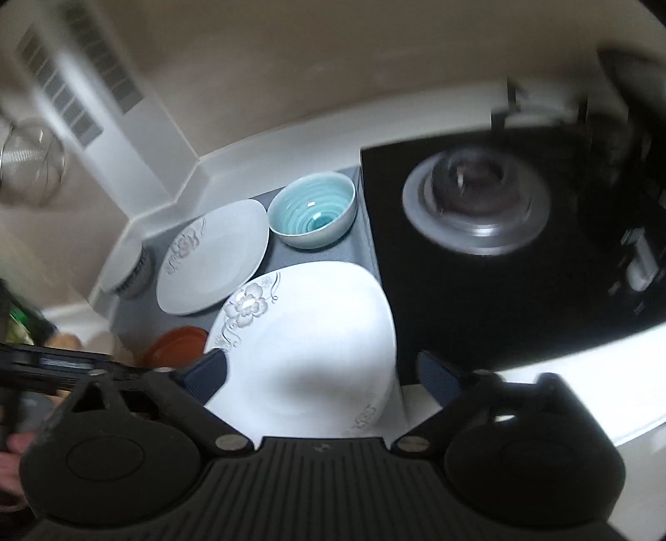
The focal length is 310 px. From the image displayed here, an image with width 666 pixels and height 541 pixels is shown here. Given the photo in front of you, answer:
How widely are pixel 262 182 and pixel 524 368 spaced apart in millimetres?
530

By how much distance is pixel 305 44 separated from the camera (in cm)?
43.8

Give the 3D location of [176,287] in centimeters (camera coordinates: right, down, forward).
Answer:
(-23.3, 1.5, 45.1)

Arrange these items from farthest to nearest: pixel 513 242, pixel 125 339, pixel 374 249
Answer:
pixel 125 339 > pixel 374 249 > pixel 513 242

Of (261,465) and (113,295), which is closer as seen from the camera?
(261,465)

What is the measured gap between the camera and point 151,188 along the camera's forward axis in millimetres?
543

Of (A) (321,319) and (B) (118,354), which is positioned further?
(B) (118,354)

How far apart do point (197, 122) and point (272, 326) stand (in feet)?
1.632

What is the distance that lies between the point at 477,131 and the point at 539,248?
27.4 centimetres

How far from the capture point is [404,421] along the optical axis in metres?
0.247

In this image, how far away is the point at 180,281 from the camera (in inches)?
18.07

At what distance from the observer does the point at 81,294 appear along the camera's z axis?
464mm

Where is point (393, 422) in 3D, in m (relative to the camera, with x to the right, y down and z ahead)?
(0.060, 0.127, 0.247)

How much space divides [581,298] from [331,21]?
553 mm

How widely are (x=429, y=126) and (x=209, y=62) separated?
43.8 cm

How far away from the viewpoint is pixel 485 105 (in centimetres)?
48.3

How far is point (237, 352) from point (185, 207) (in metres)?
0.389

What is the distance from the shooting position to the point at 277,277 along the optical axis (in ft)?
1.220

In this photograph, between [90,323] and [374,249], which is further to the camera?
[90,323]

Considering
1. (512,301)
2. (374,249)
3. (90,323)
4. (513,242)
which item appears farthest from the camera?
(90,323)

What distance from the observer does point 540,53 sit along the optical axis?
0.371m

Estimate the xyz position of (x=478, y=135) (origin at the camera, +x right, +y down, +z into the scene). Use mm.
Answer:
(262, -242, 441)

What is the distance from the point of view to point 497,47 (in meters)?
0.390
